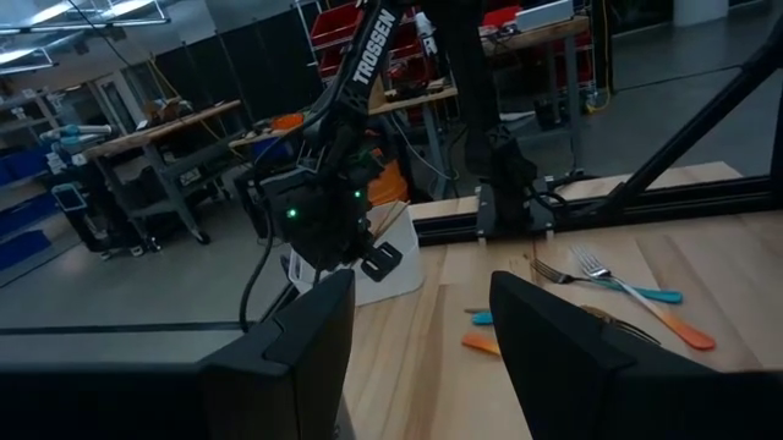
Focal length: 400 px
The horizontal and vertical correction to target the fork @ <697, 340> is 29.2 cm right and 18.8 cm down.
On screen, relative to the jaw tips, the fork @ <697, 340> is lower.
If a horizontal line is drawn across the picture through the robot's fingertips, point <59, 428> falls below it.
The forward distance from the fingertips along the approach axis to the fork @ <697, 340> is 23.2 cm.
